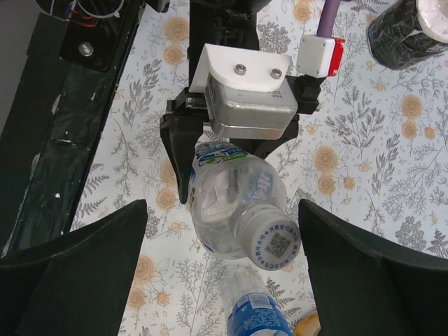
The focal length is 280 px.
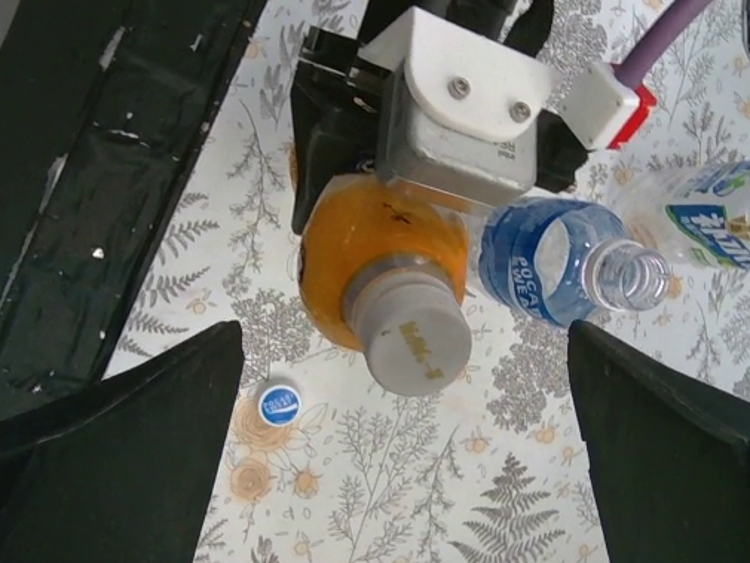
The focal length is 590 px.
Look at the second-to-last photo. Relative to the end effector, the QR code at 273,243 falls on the right.
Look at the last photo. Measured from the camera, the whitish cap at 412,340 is 6.1 inches away.
